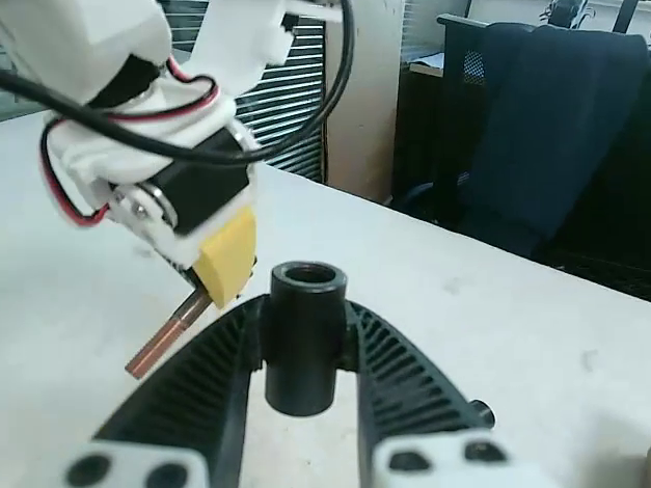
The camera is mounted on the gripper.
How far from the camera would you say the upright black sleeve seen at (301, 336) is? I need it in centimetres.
12
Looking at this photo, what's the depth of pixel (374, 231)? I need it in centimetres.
52
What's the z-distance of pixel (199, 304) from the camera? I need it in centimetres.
21
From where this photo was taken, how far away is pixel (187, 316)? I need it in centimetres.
21
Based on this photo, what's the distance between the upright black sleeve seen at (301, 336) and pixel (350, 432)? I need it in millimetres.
189
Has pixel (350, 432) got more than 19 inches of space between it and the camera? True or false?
false
